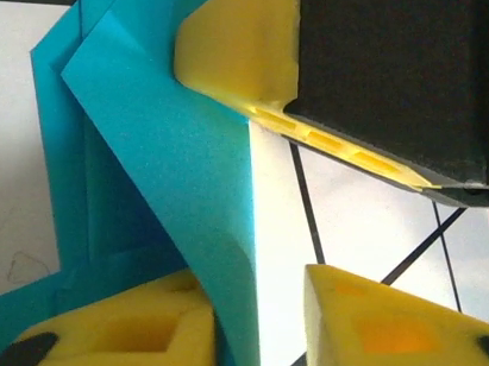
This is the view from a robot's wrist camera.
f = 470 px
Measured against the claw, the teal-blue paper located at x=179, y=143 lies left.
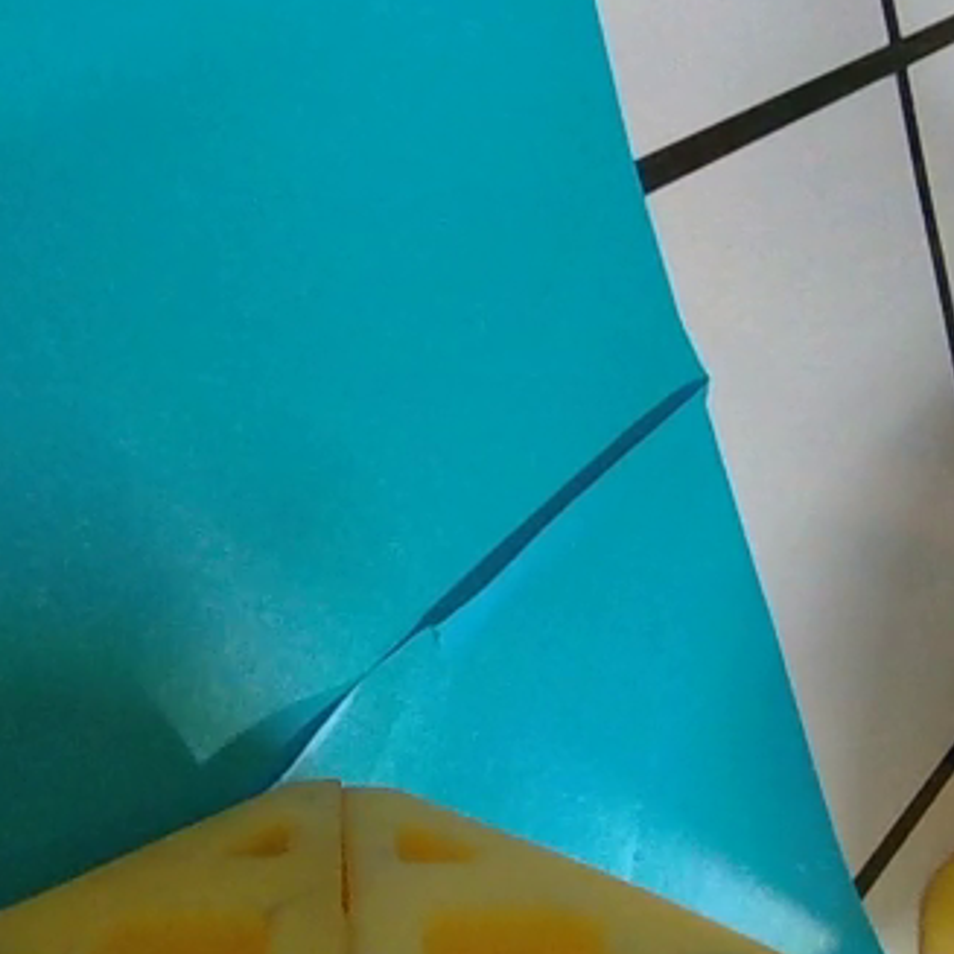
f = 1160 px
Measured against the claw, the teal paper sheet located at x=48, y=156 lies left.
